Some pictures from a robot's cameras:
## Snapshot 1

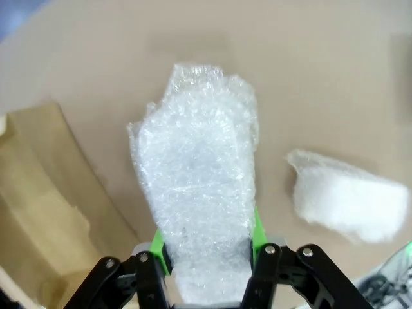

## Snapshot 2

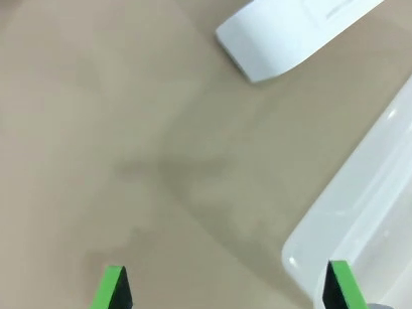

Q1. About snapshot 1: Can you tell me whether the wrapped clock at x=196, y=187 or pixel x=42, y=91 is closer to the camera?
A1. The wrapped clock at x=196, y=187

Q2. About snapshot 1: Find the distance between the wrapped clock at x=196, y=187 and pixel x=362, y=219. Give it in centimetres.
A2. 20.1 cm

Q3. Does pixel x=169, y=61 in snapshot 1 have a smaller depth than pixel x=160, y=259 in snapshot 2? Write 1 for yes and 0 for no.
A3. 1

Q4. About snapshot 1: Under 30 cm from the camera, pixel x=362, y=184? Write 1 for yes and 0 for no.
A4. 1

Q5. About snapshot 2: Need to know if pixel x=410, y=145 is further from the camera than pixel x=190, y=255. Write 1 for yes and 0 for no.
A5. 0

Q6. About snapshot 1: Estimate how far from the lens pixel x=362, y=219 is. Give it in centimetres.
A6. 20.4 cm

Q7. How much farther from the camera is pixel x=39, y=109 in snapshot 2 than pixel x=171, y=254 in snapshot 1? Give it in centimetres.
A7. 12.0 cm

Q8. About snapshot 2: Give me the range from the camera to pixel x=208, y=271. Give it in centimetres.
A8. 27.6 cm

